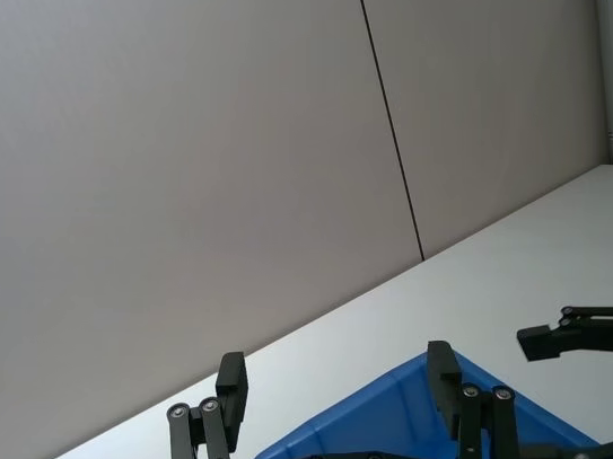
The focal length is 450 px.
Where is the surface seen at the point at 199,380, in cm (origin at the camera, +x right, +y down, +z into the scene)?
(-12.8, 18.1, 54.0)

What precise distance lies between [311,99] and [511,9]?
352 millimetres

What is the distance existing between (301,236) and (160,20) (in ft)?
0.95

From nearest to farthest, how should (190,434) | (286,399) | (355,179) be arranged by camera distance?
(190,434) → (286,399) → (355,179)

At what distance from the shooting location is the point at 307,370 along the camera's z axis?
49.8 cm

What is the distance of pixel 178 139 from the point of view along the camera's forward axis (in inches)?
18.84

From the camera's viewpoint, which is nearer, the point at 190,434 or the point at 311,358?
the point at 190,434

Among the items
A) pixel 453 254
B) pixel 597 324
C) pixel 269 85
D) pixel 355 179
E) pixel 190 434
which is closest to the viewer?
pixel 190 434

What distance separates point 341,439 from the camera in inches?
12.75

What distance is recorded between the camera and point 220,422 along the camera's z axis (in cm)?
14.5

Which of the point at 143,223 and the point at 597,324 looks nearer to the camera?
the point at 597,324

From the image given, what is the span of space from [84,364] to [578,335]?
461 mm

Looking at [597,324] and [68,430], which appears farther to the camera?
[68,430]

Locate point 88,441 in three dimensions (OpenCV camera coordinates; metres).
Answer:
(-0.234, 0.228, 0.486)

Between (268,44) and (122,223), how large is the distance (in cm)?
25.7

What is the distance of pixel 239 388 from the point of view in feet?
0.53

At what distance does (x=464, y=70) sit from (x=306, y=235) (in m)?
0.33

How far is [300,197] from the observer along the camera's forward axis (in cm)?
55.4

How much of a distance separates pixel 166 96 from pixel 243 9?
13.0 cm

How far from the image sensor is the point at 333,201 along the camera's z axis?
574 mm

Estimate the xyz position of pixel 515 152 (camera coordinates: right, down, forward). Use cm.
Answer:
(33.1, -12.2, 69.3)

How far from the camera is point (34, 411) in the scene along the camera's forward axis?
0.47 meters

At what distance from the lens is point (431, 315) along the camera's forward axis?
0.53 m
